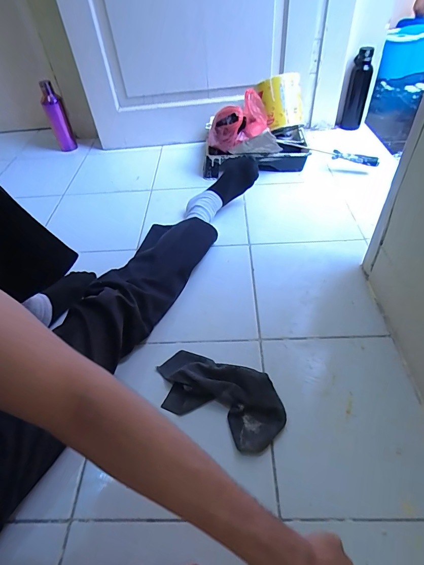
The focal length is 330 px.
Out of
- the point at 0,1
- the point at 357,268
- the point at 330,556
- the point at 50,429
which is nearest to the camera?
the point at 50,429

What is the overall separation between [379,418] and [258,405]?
199mm

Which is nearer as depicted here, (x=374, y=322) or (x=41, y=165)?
(x=374, y=322)

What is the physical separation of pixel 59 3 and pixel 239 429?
1.294 meters

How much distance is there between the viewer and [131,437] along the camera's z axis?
0.955 ft

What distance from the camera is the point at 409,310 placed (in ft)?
2.133

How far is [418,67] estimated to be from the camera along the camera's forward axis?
5.754 feet

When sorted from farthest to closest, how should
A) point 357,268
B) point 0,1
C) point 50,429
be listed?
point 0,1
point 357,268
point 50,429

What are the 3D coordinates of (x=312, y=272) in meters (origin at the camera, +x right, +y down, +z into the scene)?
(0.239, -0.023, 0.787)

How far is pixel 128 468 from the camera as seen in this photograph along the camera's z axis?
0.297m

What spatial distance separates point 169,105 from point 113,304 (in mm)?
939

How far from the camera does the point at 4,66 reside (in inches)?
49.52

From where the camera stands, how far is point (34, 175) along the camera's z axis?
135.8 centimetres

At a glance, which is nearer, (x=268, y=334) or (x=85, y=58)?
(x=268, y=334)

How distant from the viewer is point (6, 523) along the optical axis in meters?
0.474

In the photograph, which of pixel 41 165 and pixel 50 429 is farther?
pixel 41 165

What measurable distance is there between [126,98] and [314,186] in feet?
2.455

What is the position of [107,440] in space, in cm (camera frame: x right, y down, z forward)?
(-9.1, 13.9, 29.0)

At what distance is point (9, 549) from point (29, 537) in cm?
2.7

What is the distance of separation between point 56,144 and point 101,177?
0.366 m

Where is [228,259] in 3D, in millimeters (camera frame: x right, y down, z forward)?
(43, -57, 831)

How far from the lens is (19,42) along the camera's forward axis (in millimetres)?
1203

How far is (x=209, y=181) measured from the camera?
1116 mm
